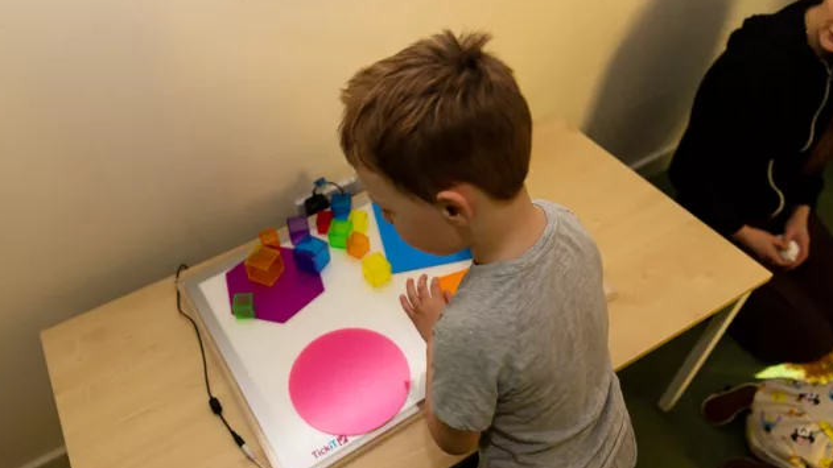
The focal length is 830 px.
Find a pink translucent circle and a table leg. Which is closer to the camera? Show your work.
Pink translucent circle: pixel (350, 381), depth ≈ 130.9 cm
Table leg: pixel (700, 353), depth ≈ 169.4 cm
Depths: 130.9 < 169.4
Closer to the camera: pink translucent circle
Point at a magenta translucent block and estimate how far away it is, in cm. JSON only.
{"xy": [280, 292], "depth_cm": 141.6}
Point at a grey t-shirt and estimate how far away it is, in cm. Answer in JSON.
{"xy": [533, 368], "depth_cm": 104.7}
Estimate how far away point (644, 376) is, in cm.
198.2
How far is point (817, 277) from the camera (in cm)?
191.1
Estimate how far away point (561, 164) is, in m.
1.653
